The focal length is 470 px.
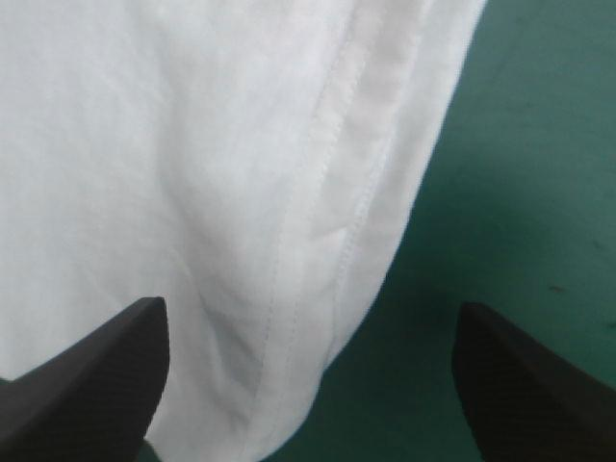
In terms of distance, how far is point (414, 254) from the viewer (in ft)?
0.42

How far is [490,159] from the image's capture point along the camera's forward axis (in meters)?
0.12

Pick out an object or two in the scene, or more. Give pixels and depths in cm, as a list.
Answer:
- T-shirt (193, 173): 12.9 cm
- bare desk (520, 173): 11.9 cm

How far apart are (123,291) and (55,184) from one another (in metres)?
0.04

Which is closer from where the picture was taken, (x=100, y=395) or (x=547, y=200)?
(x=100, y=395)

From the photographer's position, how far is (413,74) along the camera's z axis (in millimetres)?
113

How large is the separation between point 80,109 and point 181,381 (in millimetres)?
88

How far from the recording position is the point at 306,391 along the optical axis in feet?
0.47

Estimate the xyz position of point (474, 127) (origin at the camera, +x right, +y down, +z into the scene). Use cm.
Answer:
(4.1, -2.0, 11.8)

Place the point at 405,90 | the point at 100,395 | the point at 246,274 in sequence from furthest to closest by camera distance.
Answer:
the point at 246,274, the point at 405,90, the point at 100,395

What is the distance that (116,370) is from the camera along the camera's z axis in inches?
3.66

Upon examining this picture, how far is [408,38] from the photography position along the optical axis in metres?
0.11

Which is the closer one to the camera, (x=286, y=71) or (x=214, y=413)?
(x=286, y=71)

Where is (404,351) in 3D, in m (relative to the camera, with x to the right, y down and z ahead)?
(0.028, 0.042, 0.138)

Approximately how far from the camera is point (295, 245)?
0.13 m

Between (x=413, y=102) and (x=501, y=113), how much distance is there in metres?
0.02

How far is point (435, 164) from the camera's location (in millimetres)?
122

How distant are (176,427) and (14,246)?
0.08 metres
